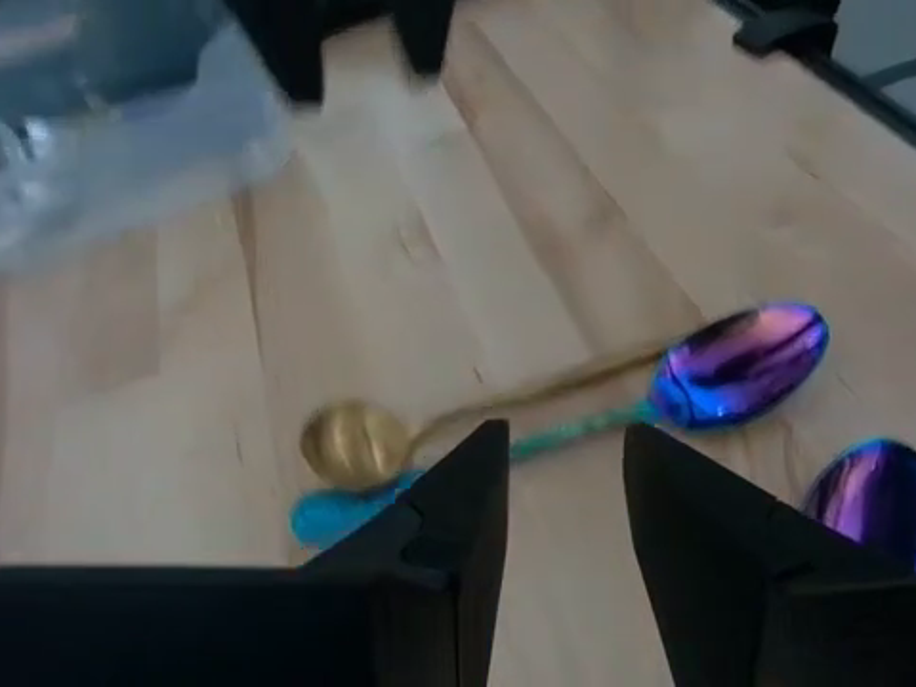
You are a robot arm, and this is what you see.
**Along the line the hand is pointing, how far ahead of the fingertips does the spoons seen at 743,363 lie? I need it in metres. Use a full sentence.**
Projected onto the approach axis, the distance from the fingertips to the spoons seen at 743,363 comes to 0.104 m.

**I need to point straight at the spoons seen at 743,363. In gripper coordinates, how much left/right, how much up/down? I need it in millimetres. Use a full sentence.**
In the gripper's own frame, pointing the fingers straight at the spoons seen at 743,363 calls for a shift of 67 mm right and 23 mm down.

